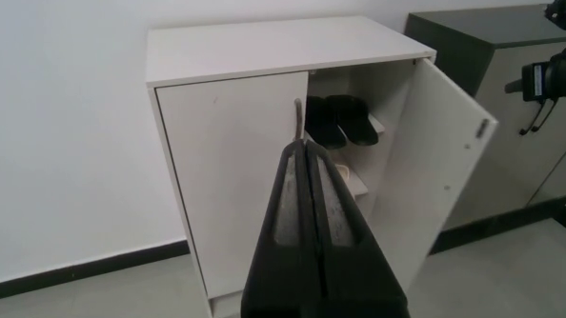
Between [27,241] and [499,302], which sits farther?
[499,302]

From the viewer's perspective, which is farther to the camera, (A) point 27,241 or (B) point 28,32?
(A) point 27,241

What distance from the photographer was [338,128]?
664mm

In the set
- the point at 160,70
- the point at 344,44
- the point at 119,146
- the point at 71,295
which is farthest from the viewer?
the point at 71,295

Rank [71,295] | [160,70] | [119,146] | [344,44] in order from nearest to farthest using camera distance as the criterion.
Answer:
[160,70]
[344,44]
[119,146]
[71,295]

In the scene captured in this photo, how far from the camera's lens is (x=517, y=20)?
2.325 ft

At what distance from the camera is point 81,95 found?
61.8 centimetres

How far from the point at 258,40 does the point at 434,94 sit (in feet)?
1.02

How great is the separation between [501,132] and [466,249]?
53.0cm

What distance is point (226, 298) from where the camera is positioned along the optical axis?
84.9 centimetres

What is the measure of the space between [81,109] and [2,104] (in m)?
0.13

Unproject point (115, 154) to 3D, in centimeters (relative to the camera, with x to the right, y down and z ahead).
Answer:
(-38.7, -1.0, 71.4)

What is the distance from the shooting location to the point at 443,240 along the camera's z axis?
1008 mm

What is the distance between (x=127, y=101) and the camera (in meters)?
0.65

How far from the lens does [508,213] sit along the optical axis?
1.06 meters

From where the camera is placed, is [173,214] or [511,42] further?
[173,214]

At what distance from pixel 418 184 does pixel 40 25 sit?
0.75 metres

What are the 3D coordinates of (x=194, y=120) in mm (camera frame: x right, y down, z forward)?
(-125, -54, 441)

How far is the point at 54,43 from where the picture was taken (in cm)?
55.3

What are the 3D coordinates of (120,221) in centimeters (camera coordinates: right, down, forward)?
(-44.2, 17.0, 83.6)

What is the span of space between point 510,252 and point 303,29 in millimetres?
1054

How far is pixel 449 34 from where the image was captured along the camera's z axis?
2.117 feet

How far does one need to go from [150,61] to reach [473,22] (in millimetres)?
669
